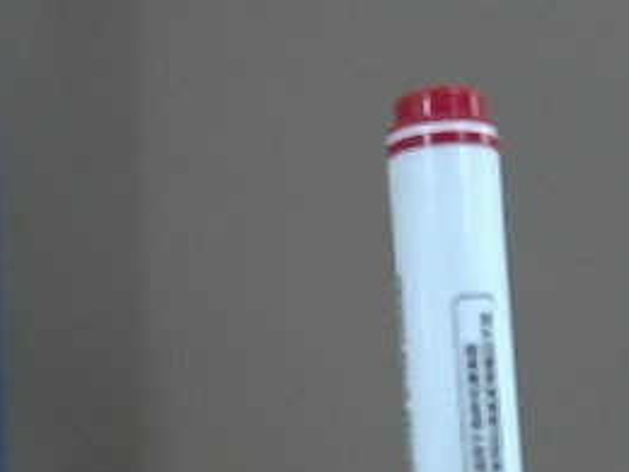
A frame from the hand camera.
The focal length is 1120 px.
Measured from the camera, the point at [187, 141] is 27.1 centimetres away.
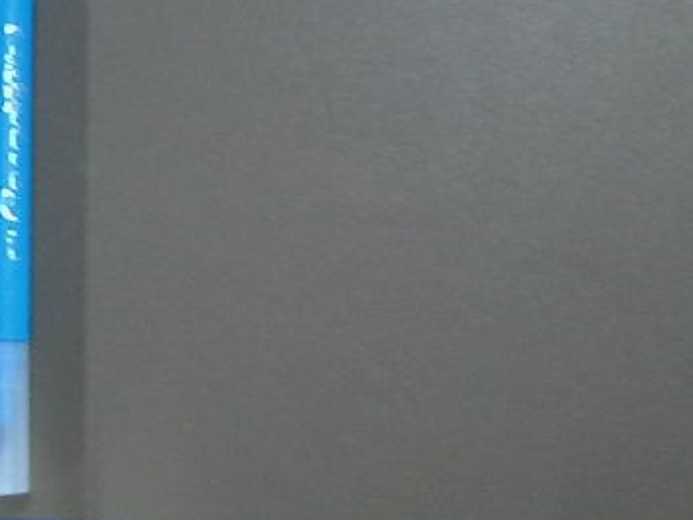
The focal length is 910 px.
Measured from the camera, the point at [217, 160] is 22.0 centimetres away.
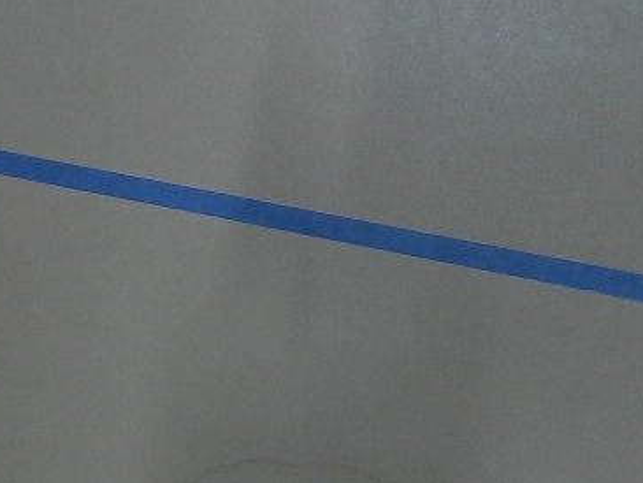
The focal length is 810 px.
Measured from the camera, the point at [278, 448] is 32.1 centimetres away.
